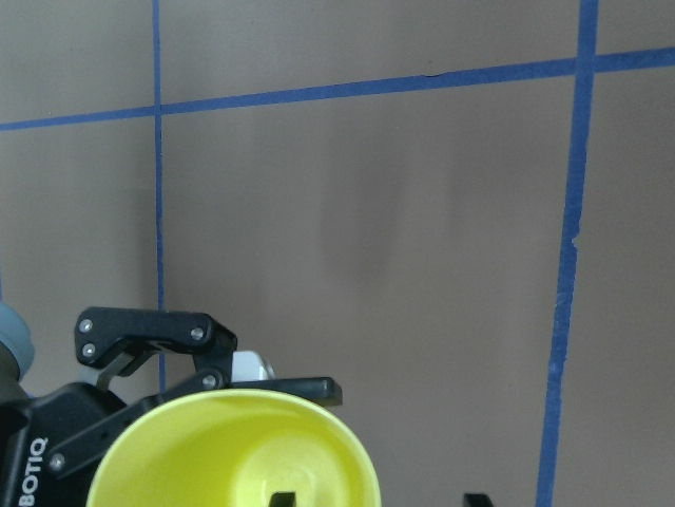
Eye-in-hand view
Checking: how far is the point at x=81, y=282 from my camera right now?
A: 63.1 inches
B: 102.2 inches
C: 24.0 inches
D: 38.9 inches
C
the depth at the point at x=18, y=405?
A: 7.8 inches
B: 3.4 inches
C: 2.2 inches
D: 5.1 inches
A
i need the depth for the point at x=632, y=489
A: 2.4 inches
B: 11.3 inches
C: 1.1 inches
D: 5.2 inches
B
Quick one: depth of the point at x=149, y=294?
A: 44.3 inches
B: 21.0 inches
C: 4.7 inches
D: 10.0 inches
B
